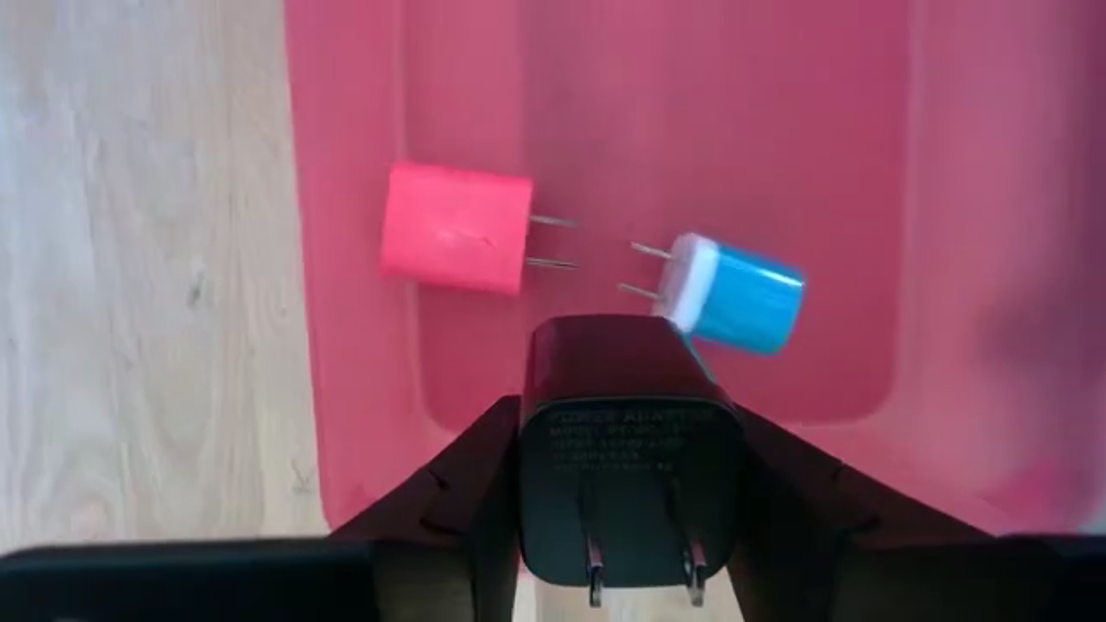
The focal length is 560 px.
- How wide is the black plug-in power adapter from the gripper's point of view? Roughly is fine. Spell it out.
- thirty-two millimetres
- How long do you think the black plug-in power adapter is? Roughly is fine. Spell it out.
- forty-five millimetres
